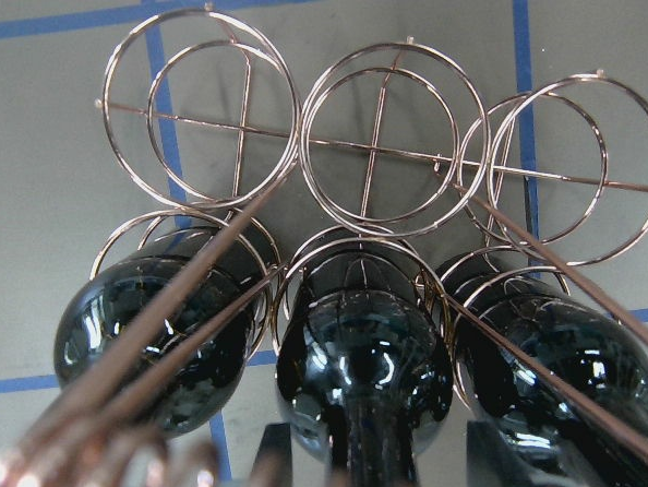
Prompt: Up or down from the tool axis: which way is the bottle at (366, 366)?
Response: Up.

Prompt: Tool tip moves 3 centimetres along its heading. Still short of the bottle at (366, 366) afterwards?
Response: No.

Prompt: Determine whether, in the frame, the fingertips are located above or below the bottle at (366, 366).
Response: Below.

